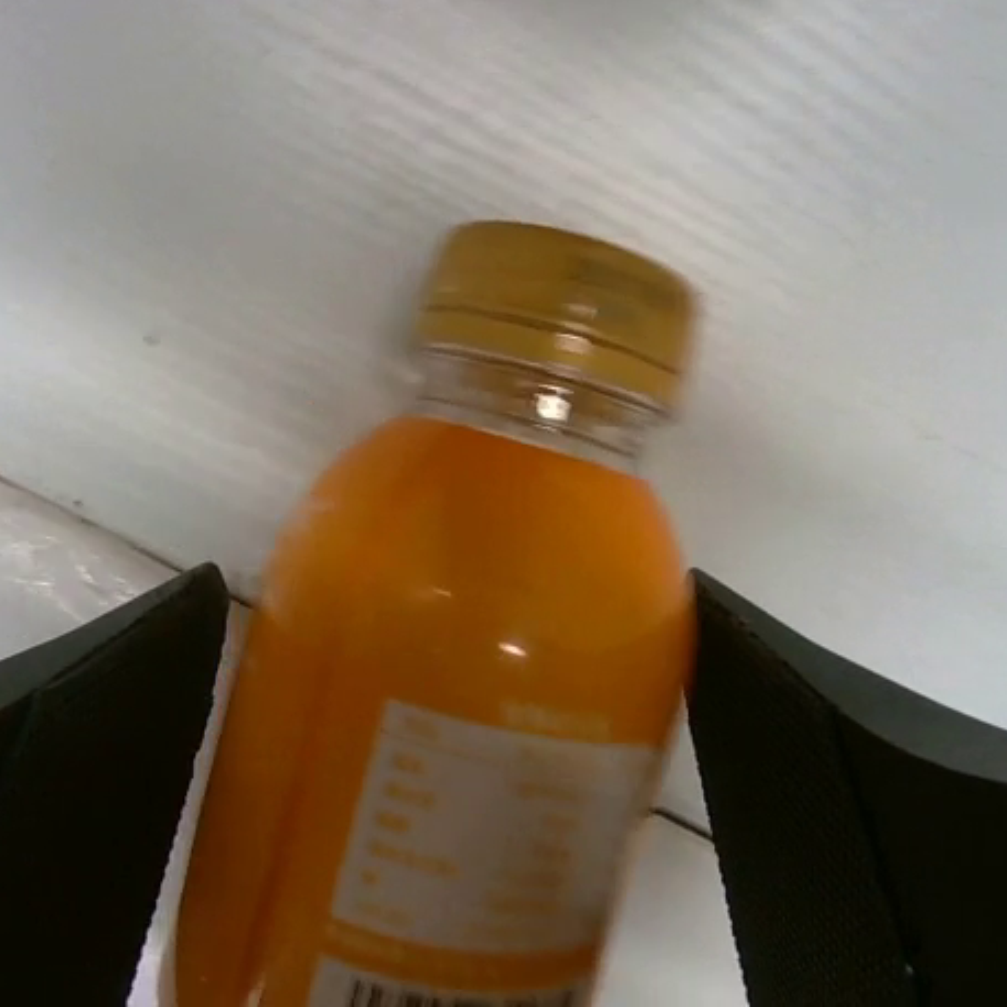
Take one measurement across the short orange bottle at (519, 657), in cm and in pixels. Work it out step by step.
True size ~ 5.9 cm
Edges: (262, 592), (682, 699)
Size in the image = sqrt((682 - 262)**2 + (699 - 592)**2) = 433 px
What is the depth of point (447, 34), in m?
0.134
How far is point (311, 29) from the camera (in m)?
0.134
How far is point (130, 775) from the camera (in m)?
0.111
